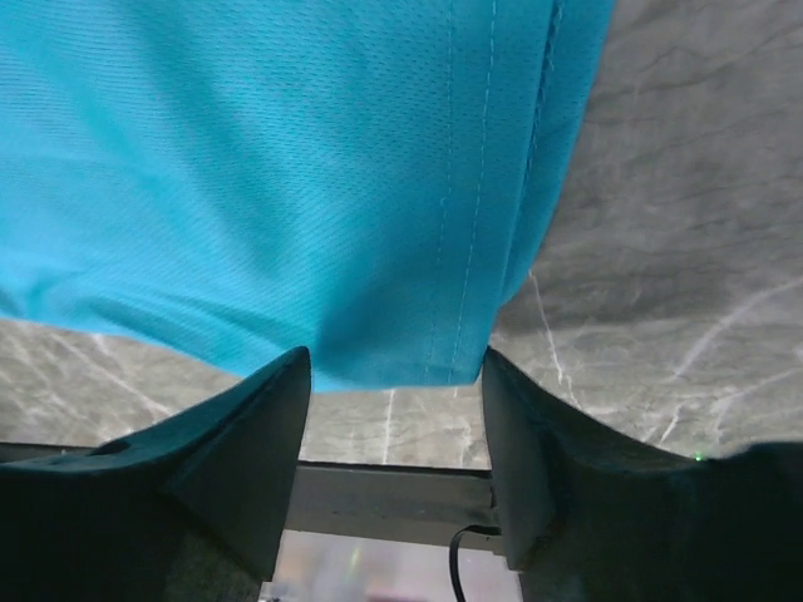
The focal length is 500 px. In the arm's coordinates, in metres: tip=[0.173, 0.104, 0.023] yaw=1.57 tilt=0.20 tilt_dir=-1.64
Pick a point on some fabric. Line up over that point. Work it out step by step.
Fabric: pixel (241, 181)
Spot straight below the gripper: (397, 346)
Error right in the picture ≈ -0.039 m
Error up in the picture ≈ 0.052 m
Picture right, in the arm's axes = (cos(yaw), sin(yaw)) = (cos(1.57), sin(1.57)) = (0.001, 1.000)
Picture up, in the arm's axes = (-sin(yaw), cos(yaw)) = (-1.000, 0.001)
Move = error right × picture right + error up × picture up = -0.039 × (0.001, 1.000) + 0.052 × (-1.000, 0.001) = (-0.052, -0.039) m
New position = tip + move = (0.173, 0.104) + (-0.052, -0.039) = (0.121, 0.065) m
Distance to move = √((-0.052)² + (-0.039)²) = 0.065 m
Lined up already (within 0.02 m)? 0.065 ≥ 0.02, so no
